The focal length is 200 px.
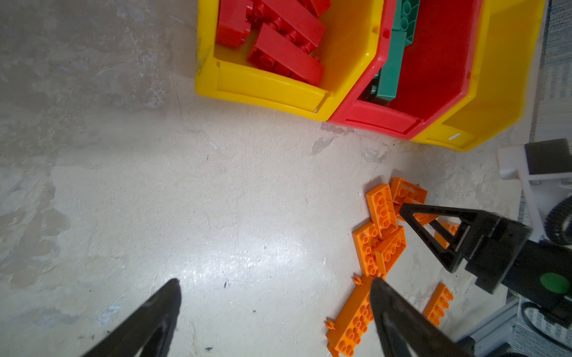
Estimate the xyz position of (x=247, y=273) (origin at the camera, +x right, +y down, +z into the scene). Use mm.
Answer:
(-29, 101, 214)

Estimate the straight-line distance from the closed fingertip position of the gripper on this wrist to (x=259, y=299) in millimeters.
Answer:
153

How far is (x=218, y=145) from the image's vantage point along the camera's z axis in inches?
7.42

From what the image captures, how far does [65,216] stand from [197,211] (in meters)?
0.095

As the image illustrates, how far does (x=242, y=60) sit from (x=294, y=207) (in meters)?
0.149

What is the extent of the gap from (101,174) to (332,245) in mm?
247

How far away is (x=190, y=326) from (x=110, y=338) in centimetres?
17.1

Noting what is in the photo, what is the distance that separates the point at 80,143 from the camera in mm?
151

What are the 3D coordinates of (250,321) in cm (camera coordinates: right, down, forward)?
(-2.7, 15.5, 22.2)

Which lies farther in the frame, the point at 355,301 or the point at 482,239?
the point at 355,301

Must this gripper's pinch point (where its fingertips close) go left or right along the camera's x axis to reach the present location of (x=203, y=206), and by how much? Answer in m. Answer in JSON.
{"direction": "left", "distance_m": 0.067}

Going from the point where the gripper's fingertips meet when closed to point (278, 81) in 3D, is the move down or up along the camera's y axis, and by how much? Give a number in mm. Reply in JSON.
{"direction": "up", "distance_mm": 117}

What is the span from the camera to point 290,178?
0.723ft

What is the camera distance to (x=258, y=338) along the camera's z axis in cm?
22.8

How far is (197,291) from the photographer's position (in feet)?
0.645

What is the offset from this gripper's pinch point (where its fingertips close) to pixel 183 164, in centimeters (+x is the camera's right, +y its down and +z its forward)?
(-8.0, -5.7, 8.5)

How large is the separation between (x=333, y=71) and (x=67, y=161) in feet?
0.719

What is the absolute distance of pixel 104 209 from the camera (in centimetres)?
16.1

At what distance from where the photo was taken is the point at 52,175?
14.7 centimetres

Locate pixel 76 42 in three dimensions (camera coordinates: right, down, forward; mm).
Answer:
(-143, -88, 144)

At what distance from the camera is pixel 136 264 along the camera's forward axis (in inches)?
6.85

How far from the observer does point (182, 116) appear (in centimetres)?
17.5

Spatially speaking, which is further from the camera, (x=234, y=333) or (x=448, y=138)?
(x=448, y=138)

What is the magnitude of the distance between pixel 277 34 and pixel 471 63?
18.7 centimetres

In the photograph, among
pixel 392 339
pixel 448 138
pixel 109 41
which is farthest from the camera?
pixel 448 138

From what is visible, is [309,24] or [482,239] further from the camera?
[482,239]

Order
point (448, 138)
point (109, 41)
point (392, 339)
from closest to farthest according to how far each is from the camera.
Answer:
1. point (392, 339)
2. point (109, 41)
3. point (448, 138)
